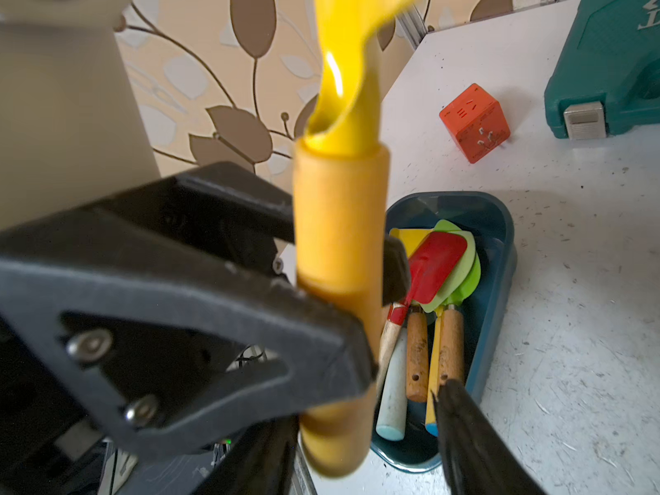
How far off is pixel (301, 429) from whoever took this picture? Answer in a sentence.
I'd estimate 8.2 cm.

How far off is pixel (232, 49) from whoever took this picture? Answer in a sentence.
I'd estimate 51.5 cm.

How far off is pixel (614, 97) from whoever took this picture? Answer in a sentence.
I'd estimate 21.5 cm.

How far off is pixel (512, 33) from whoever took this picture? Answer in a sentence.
I'd estimate 39.4 cm.

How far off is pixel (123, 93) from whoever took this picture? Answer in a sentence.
I'd estimate 10.2 cm.

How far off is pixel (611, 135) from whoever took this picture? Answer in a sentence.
I'd estimate 24.6 cm.

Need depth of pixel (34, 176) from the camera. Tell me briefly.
Depth: 8.8 cm.

